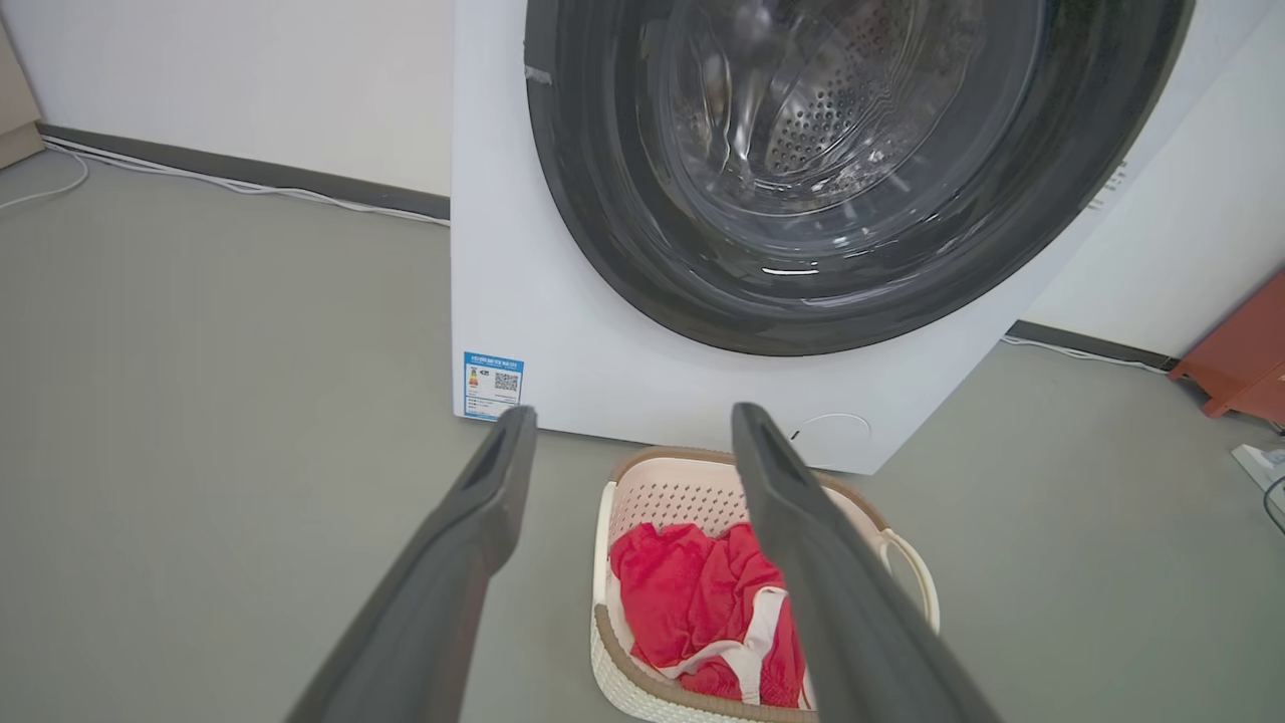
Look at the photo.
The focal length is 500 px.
Question: If a sideways scanning beam hits the washer at 783,187 after the blue-bordered label at 493,373, is it travelling toward the left or right?
Answer: right

Question: If a waterline drawn on the image rose steadily from its bottom edge, which of the blue-bordered label at 493,373 or the washer at 783,187 would it reach last?
Answer: the washer

Question: If this photo were rotated 90 degrees counterclockwise, would the blue-bordered label at 493,373 be below or above the washer at 783,187?
Answer: below

